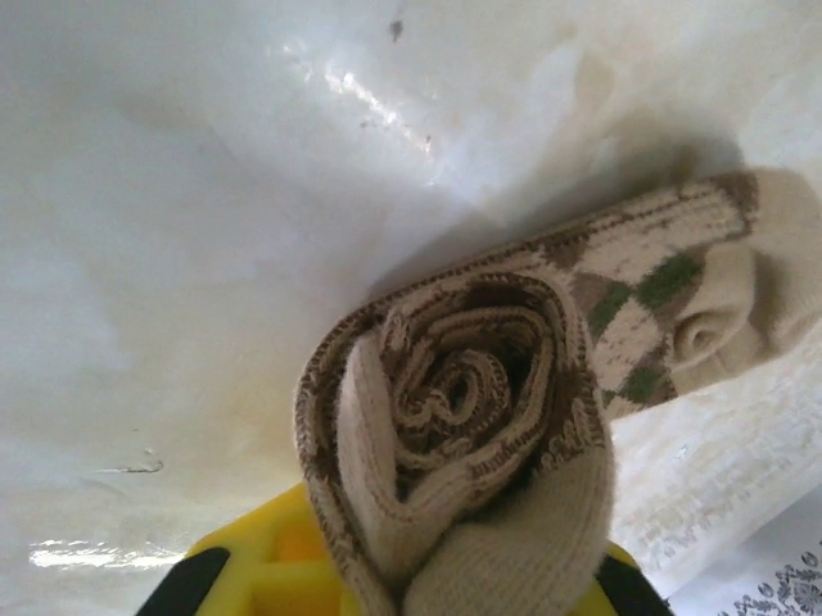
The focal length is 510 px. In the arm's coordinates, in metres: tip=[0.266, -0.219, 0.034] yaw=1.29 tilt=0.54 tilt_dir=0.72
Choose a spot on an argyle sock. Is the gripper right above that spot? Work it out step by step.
Argyle sock: pixel (469, 398)
Where the gripper would land: (360, 410)
Error right in the picture ≈ 0.012 m
Error up in the picture ≈ 0.021 m
Picture right, in the arm's axes = (cos(yaw), sin(yaw)) = (cos(1.29), sin(1.29)) = (0.277, 0.961)
Picture up, in the arm's axes = (-sin(yaw), cos(yaw)) = (-0.961, 0.277)
Move = error right × picture right + error up × picture up = 0.012 × (0.277, 0.961) + 0.021 × (-0.961, 0.277) = (-0.017, 0.017) m
New position = tip + move = (0.266, -0.219) + (-0.017, 0.017) = (0.249, -0.202) m
Length of the move = √((-0.017)² + 0.017²) = 0.024 m
Lined up (within 0.02 m)? 0.024 ≥ 0.02, so no
